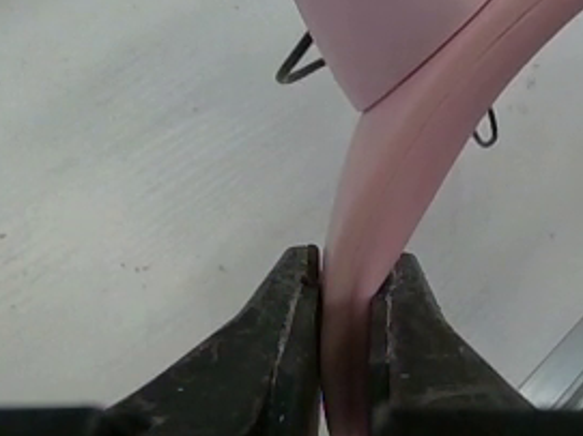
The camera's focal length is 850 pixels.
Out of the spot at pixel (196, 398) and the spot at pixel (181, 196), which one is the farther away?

The spot at pixel (181, 196)

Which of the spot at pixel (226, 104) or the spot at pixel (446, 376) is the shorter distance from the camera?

The spot at pixel (446, 376)

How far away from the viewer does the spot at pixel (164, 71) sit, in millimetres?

About 383 millimeters

